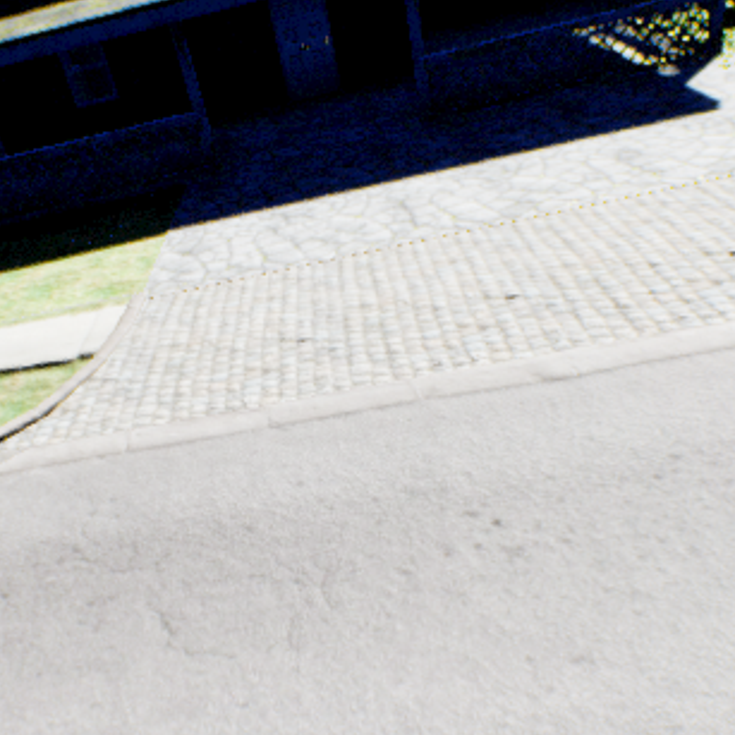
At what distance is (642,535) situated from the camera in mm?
4944

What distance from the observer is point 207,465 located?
250 inches

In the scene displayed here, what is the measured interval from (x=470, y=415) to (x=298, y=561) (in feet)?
6.46

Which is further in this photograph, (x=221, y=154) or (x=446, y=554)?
(x=221, y=154)

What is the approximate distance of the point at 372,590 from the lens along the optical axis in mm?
4870

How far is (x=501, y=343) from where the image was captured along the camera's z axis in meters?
7.17

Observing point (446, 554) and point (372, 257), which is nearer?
point (446, 554)

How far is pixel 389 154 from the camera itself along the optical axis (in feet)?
43.1

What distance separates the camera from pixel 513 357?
6.94 metres

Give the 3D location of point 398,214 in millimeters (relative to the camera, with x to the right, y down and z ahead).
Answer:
(369, -2052, 10653)

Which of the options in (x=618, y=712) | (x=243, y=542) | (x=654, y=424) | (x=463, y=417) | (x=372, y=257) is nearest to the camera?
(x=618, y=712)

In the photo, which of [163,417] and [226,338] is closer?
[163,417]

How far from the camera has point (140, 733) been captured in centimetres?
418

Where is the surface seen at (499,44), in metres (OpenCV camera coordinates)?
(2.17, -5.48, 13.76)

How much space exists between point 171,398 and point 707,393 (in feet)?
15.4

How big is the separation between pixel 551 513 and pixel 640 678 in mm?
1333

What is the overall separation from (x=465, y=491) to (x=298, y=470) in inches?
53.9

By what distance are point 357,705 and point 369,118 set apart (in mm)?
13188

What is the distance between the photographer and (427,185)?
11432mm

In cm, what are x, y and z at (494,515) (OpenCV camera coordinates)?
(84, 103, 529)

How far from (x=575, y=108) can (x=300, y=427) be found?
9.07m

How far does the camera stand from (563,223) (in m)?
9.29

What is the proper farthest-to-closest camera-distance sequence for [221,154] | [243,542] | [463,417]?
1. [221,154]
2. [463,417]
3. [243,542]
